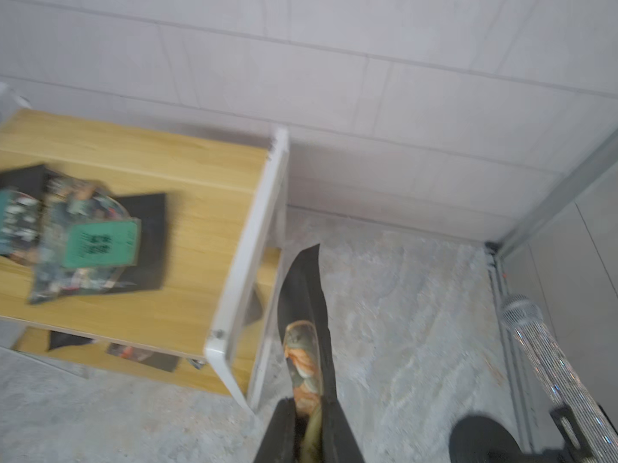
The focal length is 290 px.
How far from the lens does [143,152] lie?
0.951ft

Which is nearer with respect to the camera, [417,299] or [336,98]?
[336,98]

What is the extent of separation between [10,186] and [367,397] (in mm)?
517

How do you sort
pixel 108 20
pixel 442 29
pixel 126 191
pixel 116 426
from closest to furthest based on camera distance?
pixel 126 191 → pixel 442 29 → pixel 116 426 → pixel 108 20

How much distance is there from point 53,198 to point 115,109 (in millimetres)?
455

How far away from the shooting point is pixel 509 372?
50.9cm

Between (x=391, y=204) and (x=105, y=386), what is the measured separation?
63.1 cm

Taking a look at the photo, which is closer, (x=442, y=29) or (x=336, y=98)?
(x=442, y=29)

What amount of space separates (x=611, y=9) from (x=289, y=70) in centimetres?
41.2

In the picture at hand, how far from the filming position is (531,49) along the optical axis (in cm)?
40.2

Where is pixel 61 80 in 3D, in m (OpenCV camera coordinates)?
(-0.486, -0.276, 0.575)

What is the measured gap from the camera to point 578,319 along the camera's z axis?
18.57 inches

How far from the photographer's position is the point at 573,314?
1.591ft

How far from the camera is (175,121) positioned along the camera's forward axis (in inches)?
23.53

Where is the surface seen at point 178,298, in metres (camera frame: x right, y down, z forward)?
(-0.096, 0.046, 0.208)

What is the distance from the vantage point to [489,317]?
57.0cm

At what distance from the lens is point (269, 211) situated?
0.236 meters

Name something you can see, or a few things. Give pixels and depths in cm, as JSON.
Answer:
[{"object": "black stand", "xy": [483, 453], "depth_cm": 42.4}]
